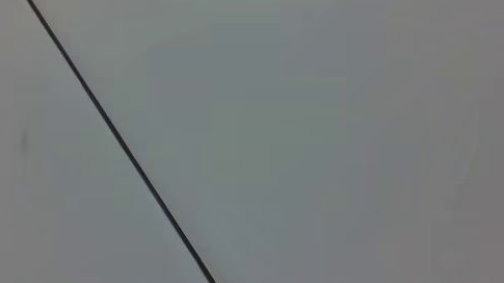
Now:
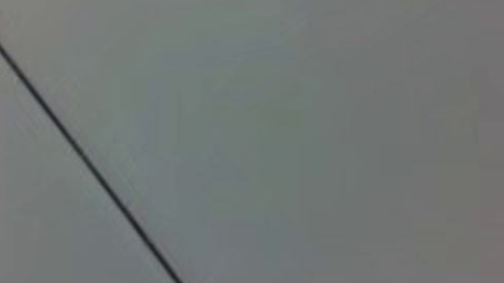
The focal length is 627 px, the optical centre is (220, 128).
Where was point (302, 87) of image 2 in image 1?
[366, 153]
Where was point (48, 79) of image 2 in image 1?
[127, 128]
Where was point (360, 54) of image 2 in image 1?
[424, 125]
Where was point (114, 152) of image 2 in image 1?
[183, 201]
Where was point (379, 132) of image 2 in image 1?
[440, 203]
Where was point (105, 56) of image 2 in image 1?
[180, 110]
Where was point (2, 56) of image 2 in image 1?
[87, 104]
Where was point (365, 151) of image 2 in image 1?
[424, 220]
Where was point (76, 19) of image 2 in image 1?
[156, 73]
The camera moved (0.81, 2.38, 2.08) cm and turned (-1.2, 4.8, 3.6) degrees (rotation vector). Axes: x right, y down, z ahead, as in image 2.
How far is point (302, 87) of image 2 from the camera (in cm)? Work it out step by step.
Match in image 1: (366, 153)
Lens distortion: small
Corrected for the turn = (366, 153) rotated by (1.2, -4.8, -3.6) degrees = (312, 132)
Shift in y = 132 - 87 = 45 px
Pixels from centre = 132 - 128 = 4 px
Depth = (focal length * move down - pixels from centre * move ahead) / shift = (627 * 2.38 - 4 * 2.08) / 45 = (1492.26 - 8.32) / 45 = 1483.94 / 45 = 33.0 cm
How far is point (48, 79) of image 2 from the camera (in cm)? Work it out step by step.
Match in image 1: (127, 128)
Lens distortion: small
Corrected for the turn = (127, 128) rotated by (1.2, -4.8, -3.6) degrees = (72, 122)
Shift in y = 122 - 79 = 43 px
Pixels from centre = 122 - 128 = -6 px
Depth = (focal length * move down - pixels from centre * move ahead) / shift = (627 * 2.38 - (-6) * 2.08) / 43 = (1492.26 - (-12.48)) / 43 = 1504.74 / 43 = 35.0 cm
